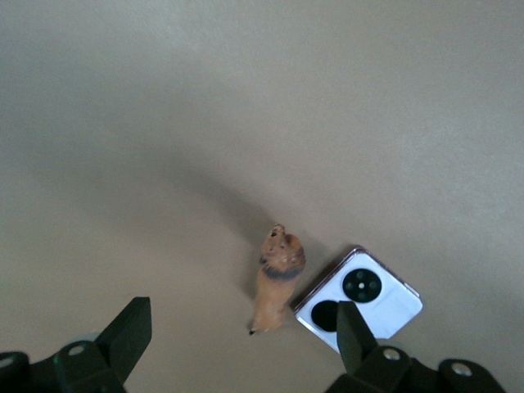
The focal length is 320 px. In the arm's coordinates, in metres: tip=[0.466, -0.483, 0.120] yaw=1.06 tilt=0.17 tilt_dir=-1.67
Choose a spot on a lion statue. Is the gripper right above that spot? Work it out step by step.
Lion statue: pixel (279, 282)
Going straight down, the gripper lands at: (263, 274)
Error right in the image ≈ 0.011 m
Error up in the image ≈ -0.005 m
Image right, in the arm's axes = (cos(yaw), sin(yaw)) = (cos(1.06), sin(1.06)) = (0.489, 0.872)
Image up, in the arm's axes = (-sin(yaw), cos(yaw)) = (-0.872, 0.489)
Move = error right * image right + error up * image up = 0.011 * (0.489, 0.872) + (-0.005) * (-0.872, 0.489) = (0.010, 0.007) m
Target = tip + move = (0.466, -0.483) + (0.010, 0.007) = (0.476, -0.476) m
Length of the move = sqrt(0.010^2 + 0.007^2) = 0.012 m
Lined up (within 0.02 m)? 0.012 < 0.02, so yes
